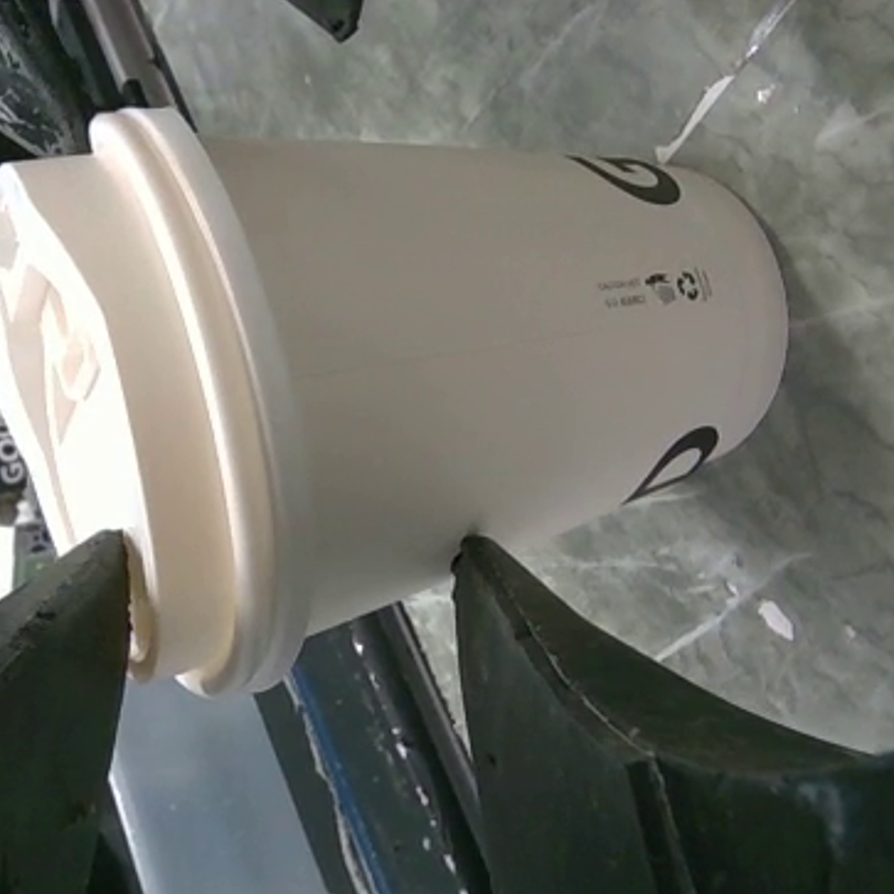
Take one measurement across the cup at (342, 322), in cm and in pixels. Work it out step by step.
Actual size ≈ 12.3 cm
Endpoints: (32, 476), (657, 168)
Apparent size = √((657 − 32)² + (476 − 168)²) = 697 px
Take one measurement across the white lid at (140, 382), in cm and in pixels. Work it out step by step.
Actual size ≈ 7.5 cm
Endpoints: (66, 159), (242, 687)
Apparent size = √((242 − 66)² + (687 − 159)²) = 557 px
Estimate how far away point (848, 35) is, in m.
0.153
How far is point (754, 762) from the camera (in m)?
0.064
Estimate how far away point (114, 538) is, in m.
0.136
